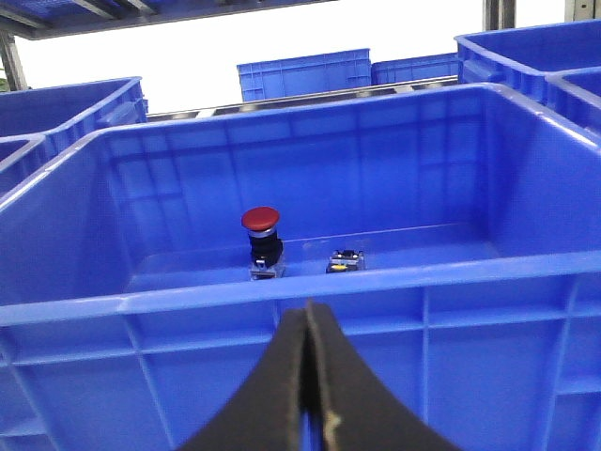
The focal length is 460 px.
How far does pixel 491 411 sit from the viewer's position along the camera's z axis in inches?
9.37

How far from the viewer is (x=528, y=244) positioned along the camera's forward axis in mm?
403

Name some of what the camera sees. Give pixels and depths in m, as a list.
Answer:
- box [526,268]: 0.195 m

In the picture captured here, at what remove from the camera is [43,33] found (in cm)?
179.8

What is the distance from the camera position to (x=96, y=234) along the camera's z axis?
0.448 meters

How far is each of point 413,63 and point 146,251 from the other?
1.336m

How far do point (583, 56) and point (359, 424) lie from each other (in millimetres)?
842

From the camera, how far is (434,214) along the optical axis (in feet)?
1.707

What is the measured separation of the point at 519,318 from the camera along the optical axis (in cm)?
20.8

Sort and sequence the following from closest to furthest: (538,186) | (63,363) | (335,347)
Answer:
(335,347), (63,363), (538,186)

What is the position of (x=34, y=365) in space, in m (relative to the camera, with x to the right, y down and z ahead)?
(-0.130, 0.072, 0.224)

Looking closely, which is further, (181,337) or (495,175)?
(495,175)

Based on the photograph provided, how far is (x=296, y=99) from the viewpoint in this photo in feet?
3.561

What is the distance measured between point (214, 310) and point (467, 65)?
1.967 feet

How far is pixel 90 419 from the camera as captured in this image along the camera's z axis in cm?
24.2

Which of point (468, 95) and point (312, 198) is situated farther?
point (312, 198)

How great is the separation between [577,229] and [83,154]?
0.425 meters

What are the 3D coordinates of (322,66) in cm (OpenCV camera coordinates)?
(5.4, -44.0, 135.8)
